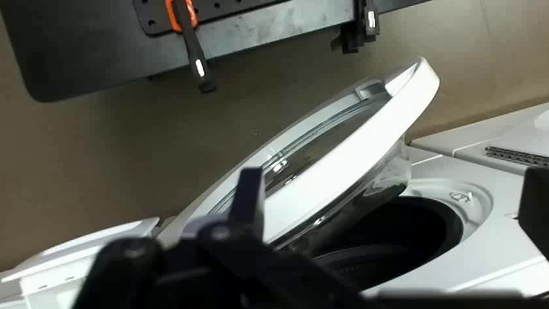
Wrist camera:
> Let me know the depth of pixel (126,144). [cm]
It's about 122.1 cm away.
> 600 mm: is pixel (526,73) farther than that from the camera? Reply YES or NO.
YES
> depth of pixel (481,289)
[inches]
Around 19.1 in.
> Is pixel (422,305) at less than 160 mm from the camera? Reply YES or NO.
YES
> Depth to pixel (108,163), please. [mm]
Close to 1222 mm.
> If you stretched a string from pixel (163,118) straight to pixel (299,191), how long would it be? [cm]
Around 74.5 cm, point to point.
